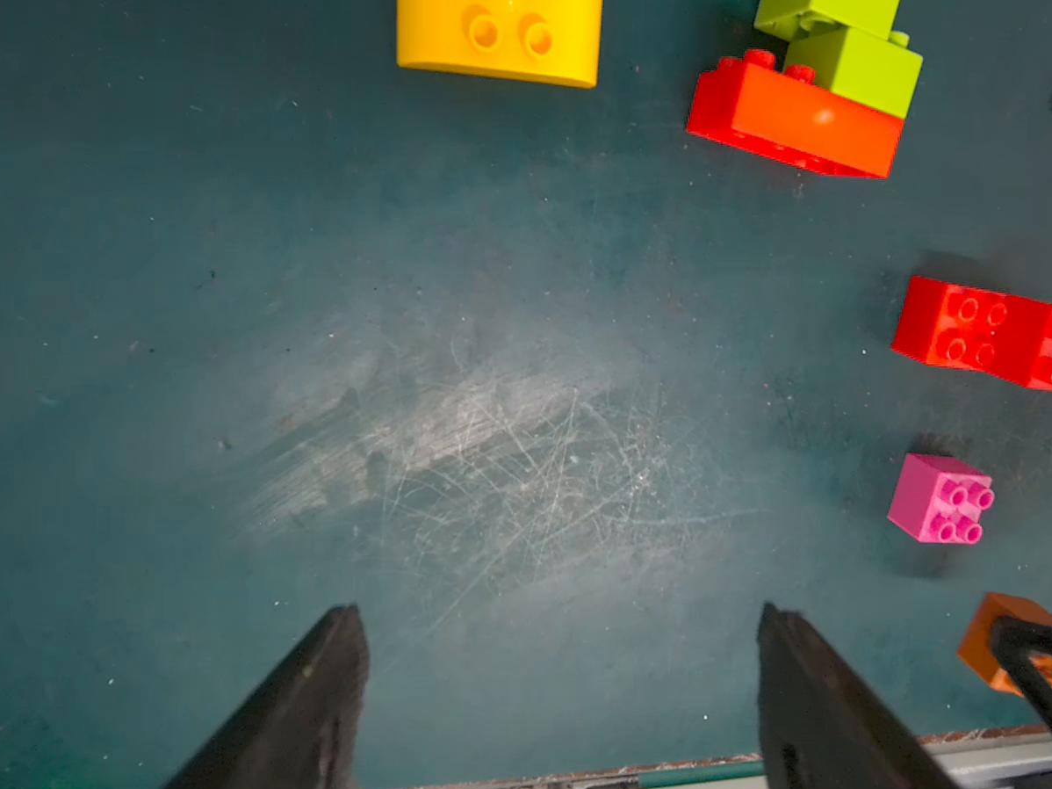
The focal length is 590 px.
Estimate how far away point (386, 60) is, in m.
0.181
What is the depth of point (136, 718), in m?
0.205
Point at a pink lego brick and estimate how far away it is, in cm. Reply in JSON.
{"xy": [941, 496], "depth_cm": 26.4}
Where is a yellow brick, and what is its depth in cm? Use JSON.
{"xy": [497, 6], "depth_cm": 16.8}
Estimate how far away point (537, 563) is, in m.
0.235
